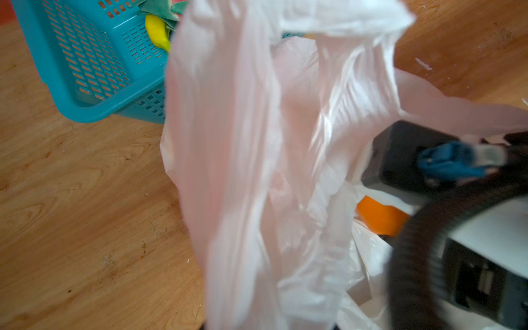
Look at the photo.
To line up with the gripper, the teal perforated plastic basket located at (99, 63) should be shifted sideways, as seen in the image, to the right.
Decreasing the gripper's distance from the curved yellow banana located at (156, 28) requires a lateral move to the left.
